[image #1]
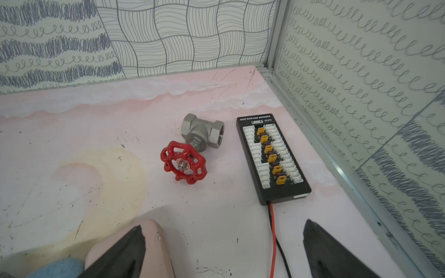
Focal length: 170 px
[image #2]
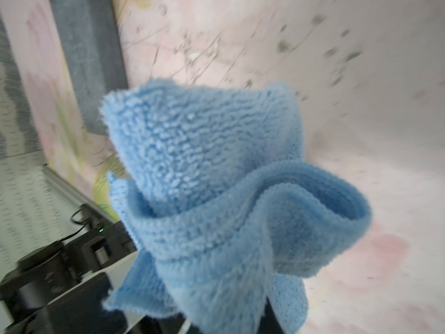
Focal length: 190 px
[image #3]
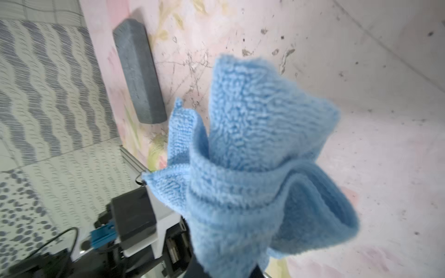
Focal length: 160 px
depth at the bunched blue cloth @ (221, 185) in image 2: 5.8 cm
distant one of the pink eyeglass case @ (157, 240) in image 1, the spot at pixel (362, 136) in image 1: the spot at pixel (362, 136) in image 1
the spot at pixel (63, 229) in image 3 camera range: 57.3 cm
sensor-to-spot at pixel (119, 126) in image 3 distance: 57.1 cm
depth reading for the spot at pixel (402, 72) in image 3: 9.7 cm
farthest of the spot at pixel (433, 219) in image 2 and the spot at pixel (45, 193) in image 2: the spot at pixel (45, 193) in image 2
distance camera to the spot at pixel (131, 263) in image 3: 17.7 cm
